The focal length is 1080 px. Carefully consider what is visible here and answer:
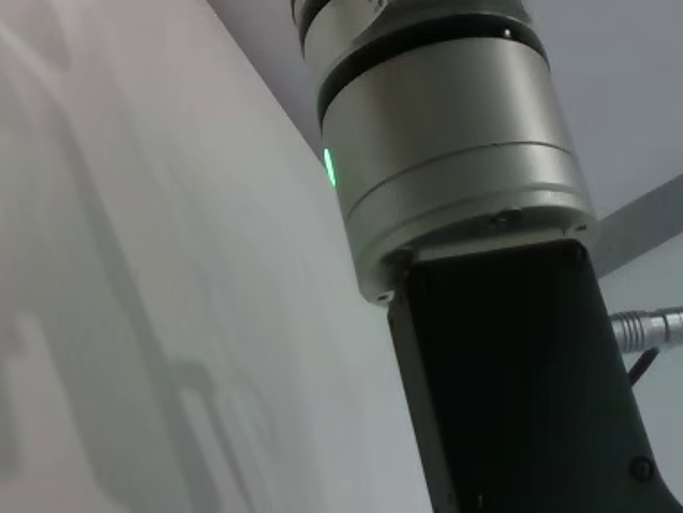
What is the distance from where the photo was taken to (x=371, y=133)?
22.2 cm

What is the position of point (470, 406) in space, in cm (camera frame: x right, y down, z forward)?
(2.5, 2.8, 20.5)

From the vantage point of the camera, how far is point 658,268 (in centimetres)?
91.7

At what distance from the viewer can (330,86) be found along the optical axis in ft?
0.77

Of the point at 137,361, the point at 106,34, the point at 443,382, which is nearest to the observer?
the point at 443,382

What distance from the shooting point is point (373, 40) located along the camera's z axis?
22.5 cm

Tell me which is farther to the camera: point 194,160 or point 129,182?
point 194,160

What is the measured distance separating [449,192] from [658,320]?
54mm

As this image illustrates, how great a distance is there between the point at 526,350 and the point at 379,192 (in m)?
0.04

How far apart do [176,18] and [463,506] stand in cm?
43.6

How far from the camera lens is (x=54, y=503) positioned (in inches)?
7.70

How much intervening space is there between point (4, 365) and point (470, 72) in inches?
4.17

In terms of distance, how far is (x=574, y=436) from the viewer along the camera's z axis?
20.2cm

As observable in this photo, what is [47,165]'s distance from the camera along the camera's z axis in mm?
284

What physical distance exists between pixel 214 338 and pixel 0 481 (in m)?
0.15

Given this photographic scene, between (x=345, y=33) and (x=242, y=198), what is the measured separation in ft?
0.82

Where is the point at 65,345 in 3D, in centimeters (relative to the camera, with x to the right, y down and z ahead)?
(-5.8, 1.9, 23.4)

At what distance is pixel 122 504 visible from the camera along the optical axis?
21.7 centimetres

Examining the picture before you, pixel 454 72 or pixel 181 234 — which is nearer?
pixel 454 72

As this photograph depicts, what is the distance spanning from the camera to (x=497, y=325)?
0.692 ft

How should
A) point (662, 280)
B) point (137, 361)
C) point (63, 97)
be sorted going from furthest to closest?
1. point (662, 280)
2. point (63, 97)
3. point (137, 361)

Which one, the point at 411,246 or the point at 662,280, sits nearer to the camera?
the point at 411,246

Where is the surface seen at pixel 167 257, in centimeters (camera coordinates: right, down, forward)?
(-5.2, 0.0, 33.0)
